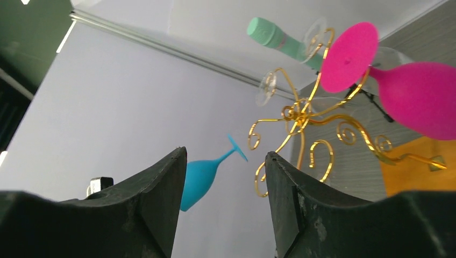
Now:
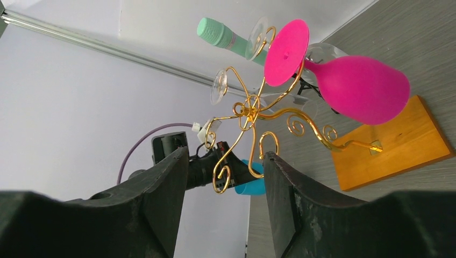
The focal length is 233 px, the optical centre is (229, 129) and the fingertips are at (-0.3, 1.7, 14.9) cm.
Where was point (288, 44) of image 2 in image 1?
[351, 49]
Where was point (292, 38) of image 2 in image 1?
[356, 42]
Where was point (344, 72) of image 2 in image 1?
[412, 80]
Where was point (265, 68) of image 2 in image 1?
[321, 73]
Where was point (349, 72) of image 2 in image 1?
[417, 81]
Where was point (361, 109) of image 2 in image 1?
[427, 122]
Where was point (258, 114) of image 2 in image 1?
[309, 119]
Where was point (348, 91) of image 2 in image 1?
[415, 100]
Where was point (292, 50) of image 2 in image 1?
[355, 55]
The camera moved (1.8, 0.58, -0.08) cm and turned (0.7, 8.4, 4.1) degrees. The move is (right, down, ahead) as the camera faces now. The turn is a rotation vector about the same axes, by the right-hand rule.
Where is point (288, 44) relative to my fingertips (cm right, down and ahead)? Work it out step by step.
In image 1: (351, 49)
Lens distortion: small
With the camera's turn undone = (351, 49) rotated by (-0.7, -8.4, -4.1) degrees = (305, 50)
Parallax in x = 305 - 288 = 17 px
Pixels from centre = 305 - 229 = 76 px
Depth = (focal length * move right - pixels from centre * move ahead) / parallax = (233 * 1.8 - 76 * (-0.08)) / 17 = (419.4 - (-6.08)) / 17 = 425.48 / 17 = 25.0 cm
Right of the camera = (x - centre x) * depth / focal length = (288 - 229) * 25.0 / 233 = 6.3 cm
Down from the camera = (y - centre y) * depth / focal length = (44 - 129) * 25.0 / 233 = -9.1 cm
Offset = (right, down, depth) - fingertips = (6.3, -9.1, 25.0) - (-0.3, 1.7, 14.9) = (6.6, -10.8, 10.1) cm
Is that point where the fingertips would close? no
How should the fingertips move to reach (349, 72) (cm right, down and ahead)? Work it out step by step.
In image 1: (417, 81)
Lens distortion: small, but the shift is too small to rely on once the turn is undone
Depth by eye ≈ 26.7 cm
Right of the camera = (x - centre x) * depth / focal length = (349 - 229) * 26.7 / 233 = 13.8 cm
Down from the camera = (y - centre y) * depth / focal length = (72 - 129) * 26.7 / 233 = -6.5 cm
Offset = (right, down, depth) - fingertips = (13.8, -6.5, 26.7) - (-0.3, 1.7, 14.9) = (14.1, -8.2, 11.8) cm
Is that point where the fingertips would close? no
